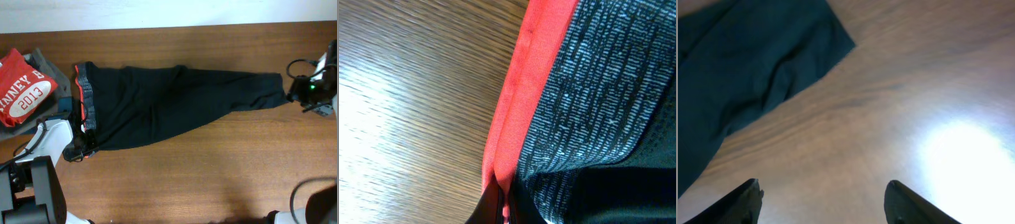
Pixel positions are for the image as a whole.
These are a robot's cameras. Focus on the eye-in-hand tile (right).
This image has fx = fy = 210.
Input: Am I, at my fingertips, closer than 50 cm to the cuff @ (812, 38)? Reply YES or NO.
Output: YES
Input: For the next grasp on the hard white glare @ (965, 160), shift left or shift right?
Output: Right
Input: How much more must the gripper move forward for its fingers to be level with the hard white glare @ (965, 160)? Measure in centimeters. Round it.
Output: 15 cm
